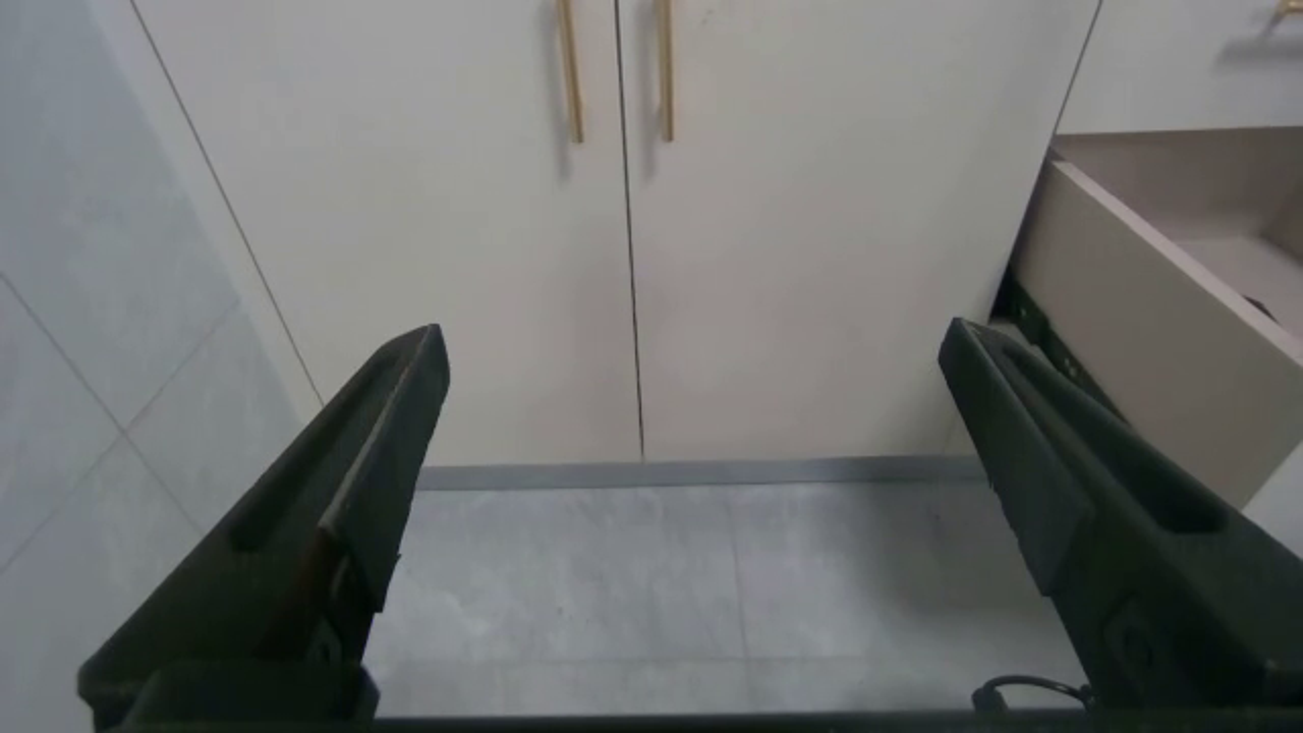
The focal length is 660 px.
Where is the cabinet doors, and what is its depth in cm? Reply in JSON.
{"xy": [817, 204], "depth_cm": 67.3}
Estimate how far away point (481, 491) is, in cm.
110.6
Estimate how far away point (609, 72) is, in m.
0.584
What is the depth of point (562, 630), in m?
0.914
